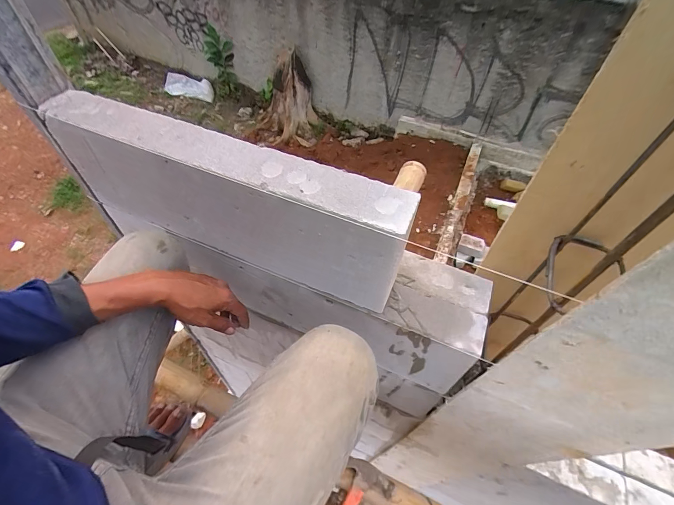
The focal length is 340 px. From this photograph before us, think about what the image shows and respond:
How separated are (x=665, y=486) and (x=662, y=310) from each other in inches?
32.03

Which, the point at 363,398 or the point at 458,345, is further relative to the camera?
the point at 458,345

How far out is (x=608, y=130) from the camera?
0.378 m

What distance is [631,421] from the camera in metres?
0.410

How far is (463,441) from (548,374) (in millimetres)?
456

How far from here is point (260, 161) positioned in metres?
0.459

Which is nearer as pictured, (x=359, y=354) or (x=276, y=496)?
(x=276, y=496)

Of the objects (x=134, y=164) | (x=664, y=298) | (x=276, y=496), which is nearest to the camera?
(x=664, y=298)

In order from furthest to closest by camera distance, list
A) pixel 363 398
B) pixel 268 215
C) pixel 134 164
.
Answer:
1. pixel 134 164
2. pixel 268 215
3. pixel 363 398

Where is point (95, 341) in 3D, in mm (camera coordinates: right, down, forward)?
(-320, 118, 444)

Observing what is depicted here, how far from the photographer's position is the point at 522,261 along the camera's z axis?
20.80 inches

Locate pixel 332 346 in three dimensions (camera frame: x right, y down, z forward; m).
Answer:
(-0.006, 0.114, 0.404)

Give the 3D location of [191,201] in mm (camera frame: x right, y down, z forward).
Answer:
(-230, -80, 528)

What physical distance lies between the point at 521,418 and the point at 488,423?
9.2 cm

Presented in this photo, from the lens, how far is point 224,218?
0.522 meters

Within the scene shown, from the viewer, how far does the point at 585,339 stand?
33.0cm

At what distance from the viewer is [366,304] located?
1.749 feet

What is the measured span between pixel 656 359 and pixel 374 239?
0.290m

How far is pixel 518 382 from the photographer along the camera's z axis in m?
0.462

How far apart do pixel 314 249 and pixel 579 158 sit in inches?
13.85

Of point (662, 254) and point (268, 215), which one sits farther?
point (268, 215)

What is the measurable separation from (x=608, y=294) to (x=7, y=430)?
501 millimetres

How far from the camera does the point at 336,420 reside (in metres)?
0.378
